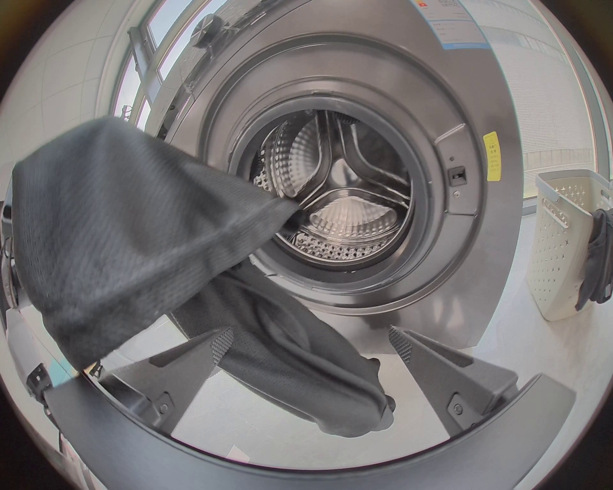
Ranking the surface at <286, 184> and the surface at <420, 232> by depth, the farther comes out as the surface at <286, 184>.
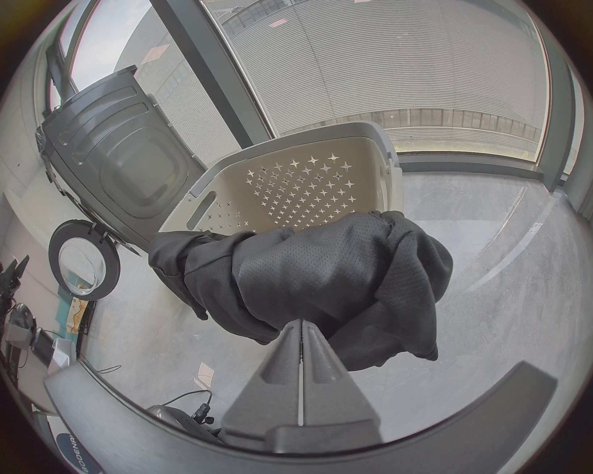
Ranking the surface at <362, 160> and the surface at <177, 178> by depth, the farther comes out as the surface at <177, 178>.
